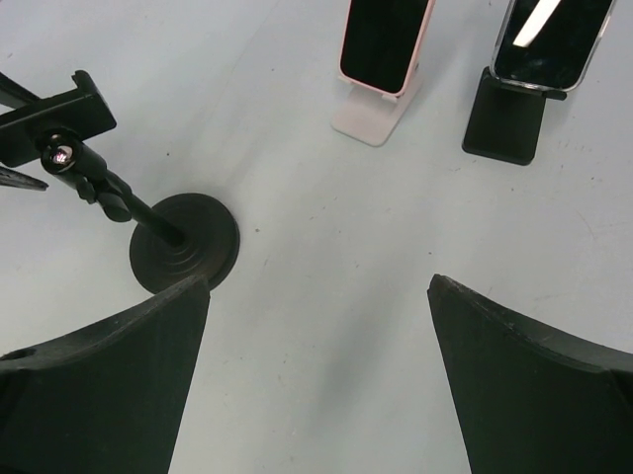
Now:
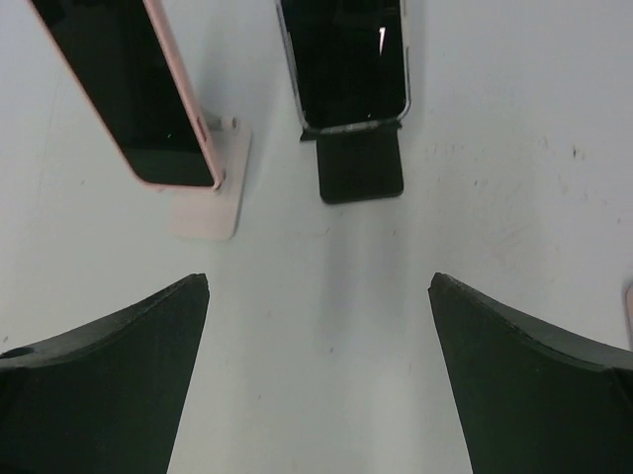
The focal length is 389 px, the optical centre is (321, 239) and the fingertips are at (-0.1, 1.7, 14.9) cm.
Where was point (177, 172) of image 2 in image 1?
[371, 72]
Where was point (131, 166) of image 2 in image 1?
[342, 52]
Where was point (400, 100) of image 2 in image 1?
[574, 76]
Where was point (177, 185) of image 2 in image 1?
[367, 82]
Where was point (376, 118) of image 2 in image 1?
[548, 85]
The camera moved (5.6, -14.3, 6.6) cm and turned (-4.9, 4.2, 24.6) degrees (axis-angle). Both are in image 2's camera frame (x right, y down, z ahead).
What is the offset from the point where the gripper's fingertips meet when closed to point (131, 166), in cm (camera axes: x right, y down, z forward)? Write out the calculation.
Same point in image 1: (342, 52)
Lens distortion: small
Without the rotation = (342, 52) rotated by (4.9, -4.2, -24.6) degrees = (223, 24)
Disparity in y = 24 - 166 = -142 px
Pixels from centre = 24 - 239 = -215 px
Depth = (focal length * move down - pixels from centre * move ahead) / disparity = (389 * (-14.3) - (-215) * 6.6) / (-142) = (-5562.7 - (-1419)) / (-142) = -4143.7 / (-142) = 29.2 cm
Right of the camera: about -14.4 cm
Down from the camera: about -5.6 cm
From the fingertips = (right, down, depth) - fingertips = (-14.4, -5.6, 29.2) - (-0.1, 1.7, 14.9) = (-14.3, -7.3, 14.3) cm
Between the fingers? no
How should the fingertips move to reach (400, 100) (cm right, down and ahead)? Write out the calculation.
Same point in image 1: (574, 76)
Lens distortion: small
Without the rotation = (574, 76) rotated by (4.9, -4.2, -24.6) degrees = (450, -44)
Disparity in y = -44 - 100 = -144 px
Pixels from centre = -44 - 239 = -283 px
Depth = (focal length * move down - pixels from centre * move ahead) / disparity = (389 * (-14.3) - (-283) * 6.6) / (-144) = (-5562.7 - (-1867.8)) / (-144) = -3694.9 / (-144) = 25.7 cm
Right of the camera: about 5.2 cm
Down from the camera: about -9.3 cm
From the fingertips = (right, down, depth) - fingertips = (5.2, -9.3, 25.7) - (-0.1, 1.7, 14.9) = (5.3, -11.0, 10.8) cm
Between the fingers? no
